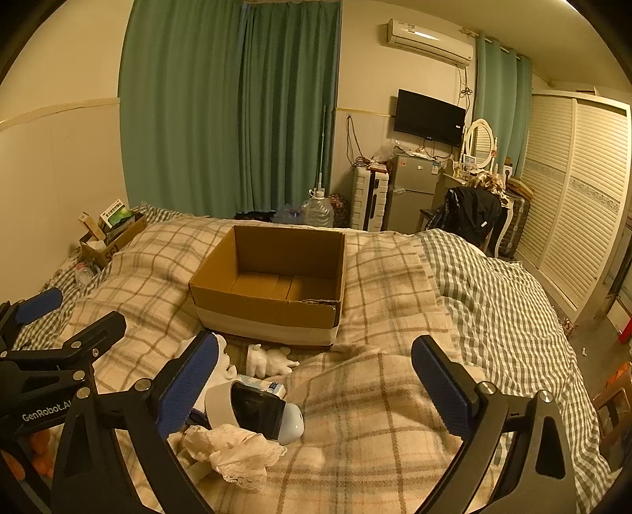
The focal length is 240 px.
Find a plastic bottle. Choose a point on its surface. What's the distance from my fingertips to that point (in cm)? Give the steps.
Where the fingertips would meet: at (317, 332), depth ≈ 12.9 cm
Plastic bottle: at (319, 211), depth ≈ 183.1 cm
Ahead = object depth − fingertip depth = 183.1 − 12.9 = 170.2 cm
Right of the fingertips ≈ 2.5 cm
Down from the fingertips ≈ -44.9 cm
Straight-line distance = √(ahead² + right² + down²) = √(170.2² + 2.5² + (-44.9)²) = 176.0 cm
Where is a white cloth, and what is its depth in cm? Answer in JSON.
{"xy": [240, 454], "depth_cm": 13.9}
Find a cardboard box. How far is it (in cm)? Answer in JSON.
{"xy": [273, 284], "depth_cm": 48.6}
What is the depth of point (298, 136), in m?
2.142
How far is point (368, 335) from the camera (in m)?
0.349
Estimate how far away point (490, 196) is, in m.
1.172
